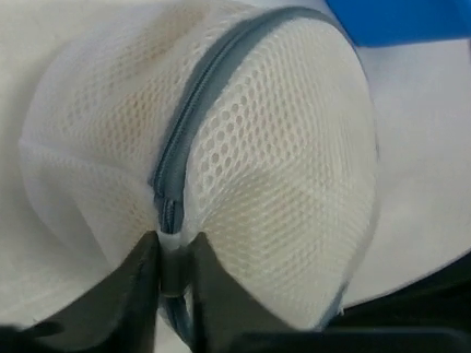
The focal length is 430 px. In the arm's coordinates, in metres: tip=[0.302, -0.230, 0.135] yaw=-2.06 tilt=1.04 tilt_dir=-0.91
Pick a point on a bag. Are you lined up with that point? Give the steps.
Bag: pixel (216, 118)
Where the gripper would land if lowered straight down: (68, 217)
Gap right in the image ≈ 0.002 m
Gap up in the image ≈ 0.039 m
Image right, in the arm's axes = (cos(yaw), sin(yaw)) = (cos(-2.06), sin(-2.06)) = (-0.470, -0.883)
Image up, in the arm's axes = (-sin(yaw), cos(yaw)) = (0.883, -0.470)
Move = gap right × image right + gap up × image up = 0.002 × (-0.470, -0.883) + 0.039 × (0.883, -0.470) = (0.033, -0.020) m
New position = tip + move = (0.302, -0.230) + (0.033, -0.020) = (0.335, -0.250) m
Length of the move = √(0.033² + (-0.020)²) = 0.039 m
Lined up (within 0.02 m)? 0.039 ≥ 0.02, so no
